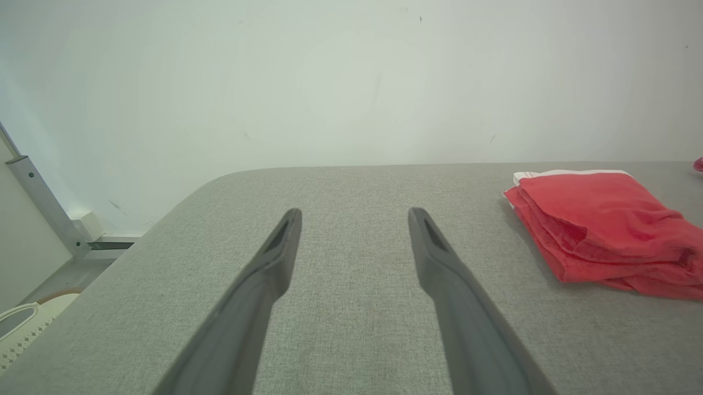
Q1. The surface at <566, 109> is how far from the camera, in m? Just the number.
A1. 0.575

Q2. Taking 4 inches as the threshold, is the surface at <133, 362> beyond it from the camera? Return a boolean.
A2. True

